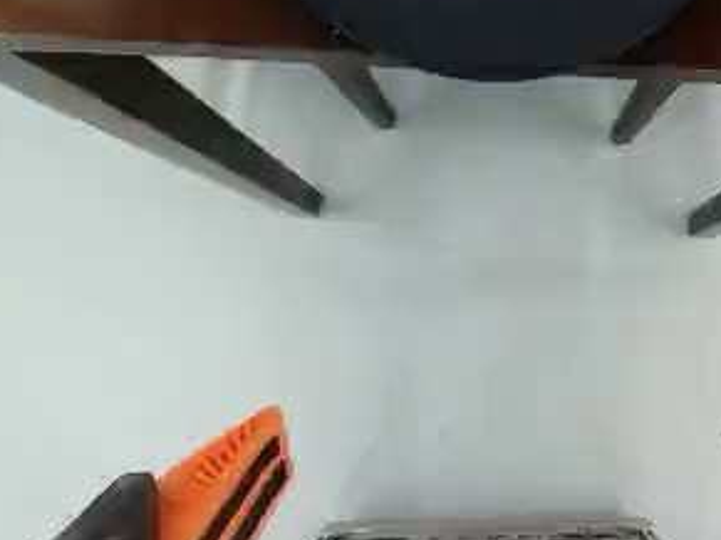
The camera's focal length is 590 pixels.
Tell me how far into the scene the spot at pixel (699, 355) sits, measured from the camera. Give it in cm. 91.2 cm
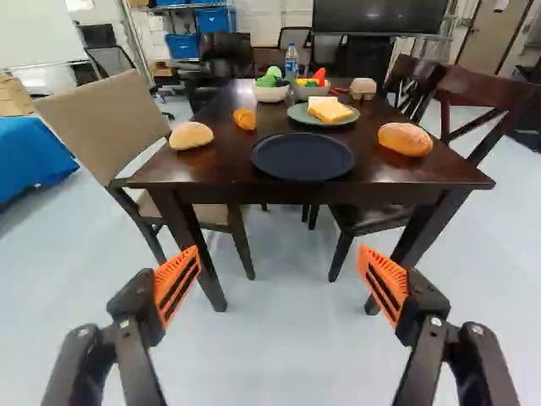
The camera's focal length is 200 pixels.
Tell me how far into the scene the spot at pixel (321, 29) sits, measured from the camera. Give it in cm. 296.1 cm
